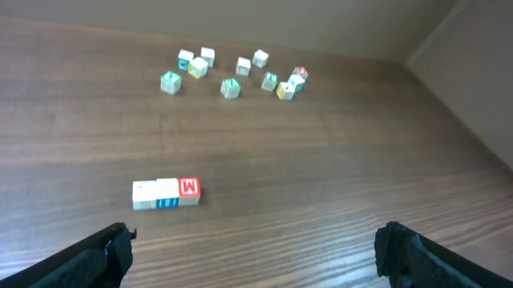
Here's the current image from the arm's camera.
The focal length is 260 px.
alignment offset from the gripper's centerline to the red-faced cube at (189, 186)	left by 99 millimetres, then down by 151 millimetres
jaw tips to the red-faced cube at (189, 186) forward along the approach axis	244 millimetres
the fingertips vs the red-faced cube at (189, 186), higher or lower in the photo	lower
